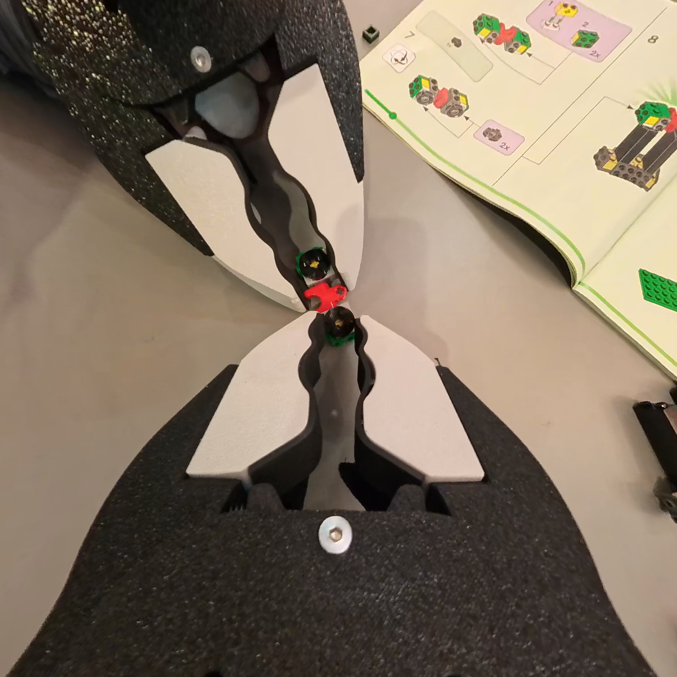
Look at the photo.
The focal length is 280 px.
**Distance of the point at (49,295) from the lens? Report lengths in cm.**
Depth: 16.6 centimetres.

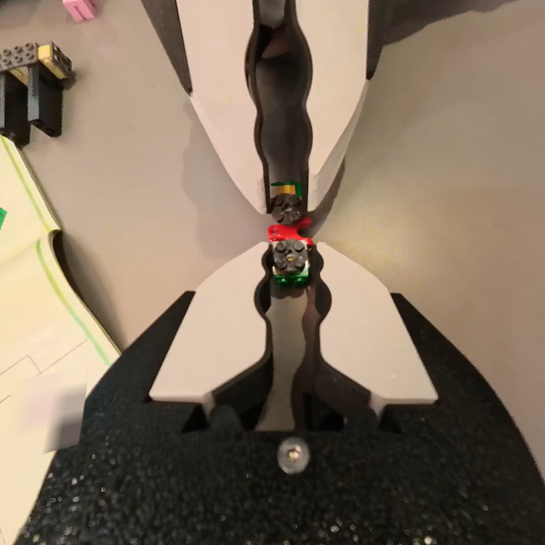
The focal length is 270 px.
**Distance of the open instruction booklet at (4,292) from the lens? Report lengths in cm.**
Depth: 15.1 centimetres.

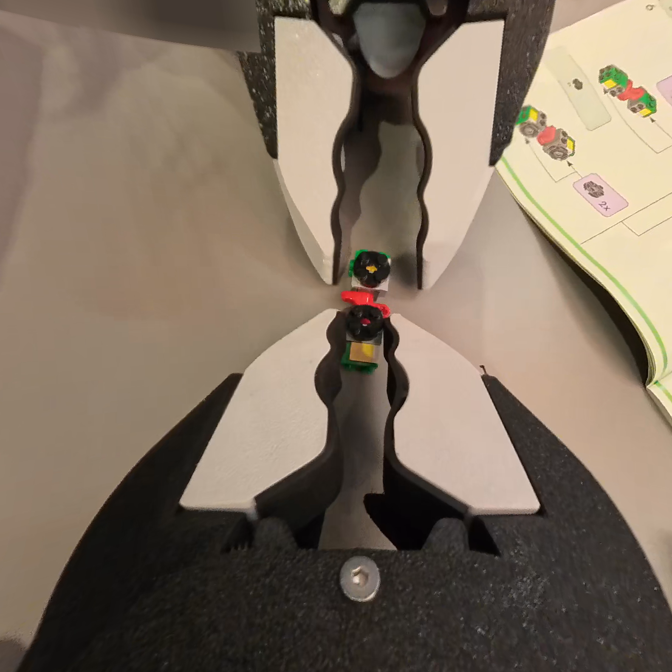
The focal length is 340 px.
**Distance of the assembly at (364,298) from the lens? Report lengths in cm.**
Depth: 15.1 centimetres.

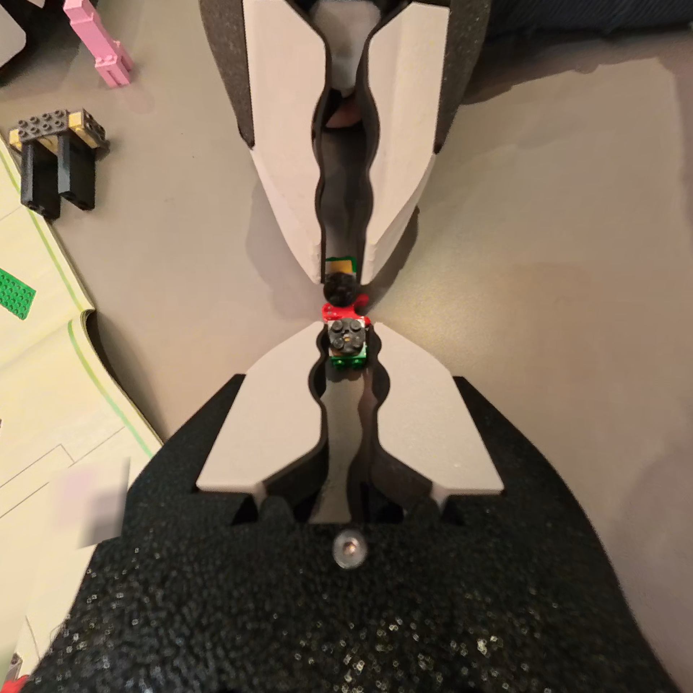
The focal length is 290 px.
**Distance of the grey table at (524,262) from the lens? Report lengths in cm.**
Depth: 15.0 centimetres.

